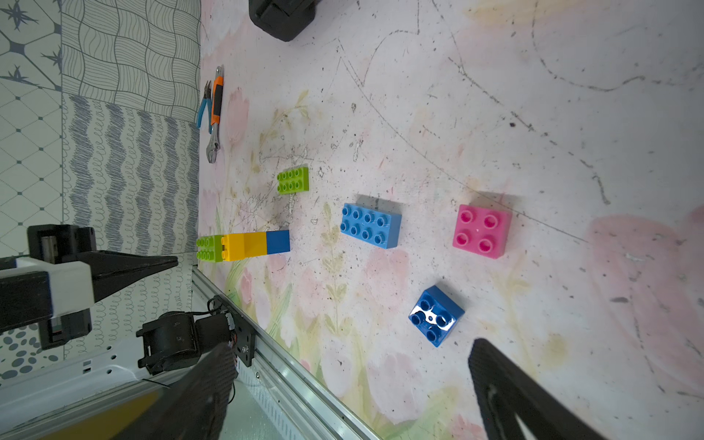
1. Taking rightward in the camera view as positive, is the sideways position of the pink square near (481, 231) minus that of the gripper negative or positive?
positive
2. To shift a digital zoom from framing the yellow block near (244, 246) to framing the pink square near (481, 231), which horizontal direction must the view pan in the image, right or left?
right
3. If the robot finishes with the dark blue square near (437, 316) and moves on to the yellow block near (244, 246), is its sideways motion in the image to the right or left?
left
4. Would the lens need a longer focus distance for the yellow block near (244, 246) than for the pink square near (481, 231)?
yes
